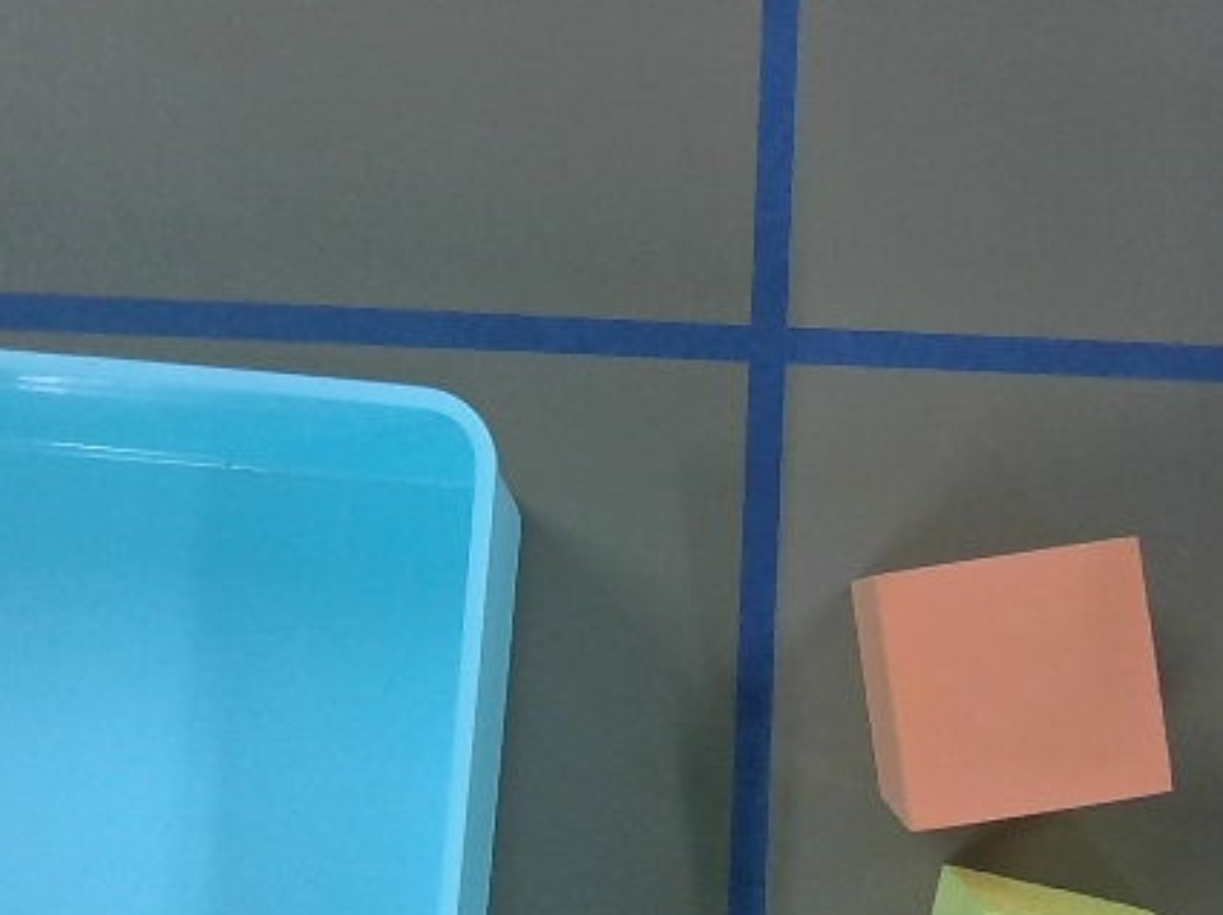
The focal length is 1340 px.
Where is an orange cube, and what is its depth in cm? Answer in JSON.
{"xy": [1011, 671], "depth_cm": 31.3}
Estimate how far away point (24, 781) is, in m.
0.36
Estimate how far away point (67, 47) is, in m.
0.36
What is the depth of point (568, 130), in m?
0.37
